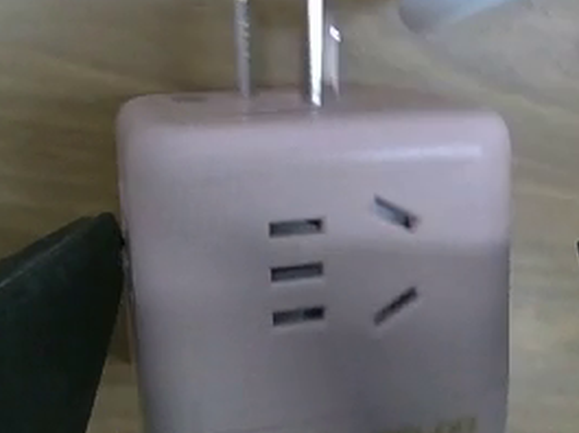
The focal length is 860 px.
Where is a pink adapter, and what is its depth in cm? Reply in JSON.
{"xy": [317, 232], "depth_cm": 11.6}
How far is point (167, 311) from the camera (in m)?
0.112
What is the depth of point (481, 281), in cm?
12.4
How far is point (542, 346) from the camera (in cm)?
20.0
